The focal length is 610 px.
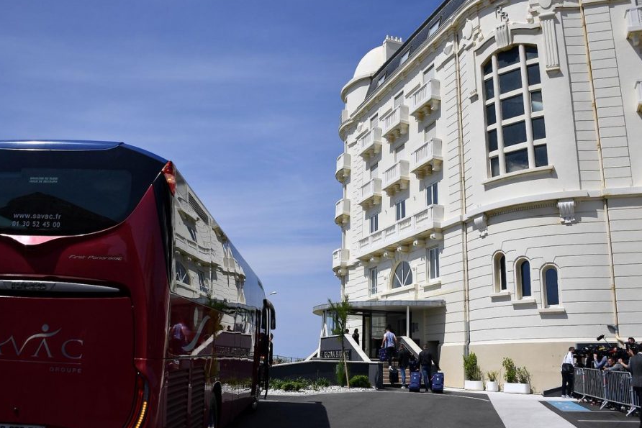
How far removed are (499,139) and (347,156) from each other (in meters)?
19.5

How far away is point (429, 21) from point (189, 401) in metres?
32.1

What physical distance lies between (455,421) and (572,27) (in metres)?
19.5

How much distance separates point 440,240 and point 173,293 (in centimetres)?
2494

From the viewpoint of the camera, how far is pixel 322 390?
920 inches

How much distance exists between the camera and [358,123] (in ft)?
145

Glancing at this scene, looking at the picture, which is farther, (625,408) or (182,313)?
(625,408)

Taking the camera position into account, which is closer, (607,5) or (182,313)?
(182,313)

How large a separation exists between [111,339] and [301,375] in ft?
69.0

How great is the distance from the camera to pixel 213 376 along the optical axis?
9.55 meters

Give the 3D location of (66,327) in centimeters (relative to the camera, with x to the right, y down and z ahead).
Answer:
(-260, 116, 623)

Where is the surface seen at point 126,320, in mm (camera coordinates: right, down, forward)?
(-2003, 1096, 6264)

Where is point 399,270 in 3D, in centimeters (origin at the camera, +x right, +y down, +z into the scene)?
(445, 324, 3480)

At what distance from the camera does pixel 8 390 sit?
20.3 ft

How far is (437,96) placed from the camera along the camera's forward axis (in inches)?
1263

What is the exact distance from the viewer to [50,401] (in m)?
6.16

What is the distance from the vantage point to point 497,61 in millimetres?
27747

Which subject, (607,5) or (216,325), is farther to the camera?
(607,5)

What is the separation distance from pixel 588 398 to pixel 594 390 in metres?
1.01

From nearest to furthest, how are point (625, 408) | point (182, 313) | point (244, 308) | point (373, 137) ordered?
1. point (182, 313)
2. point (244, 308)
3. point (625, 408)
4. point (373, 137)

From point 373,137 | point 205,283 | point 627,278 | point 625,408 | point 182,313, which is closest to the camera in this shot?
point 182,313

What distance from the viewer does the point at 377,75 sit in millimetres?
43020

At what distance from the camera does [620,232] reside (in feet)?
78.1
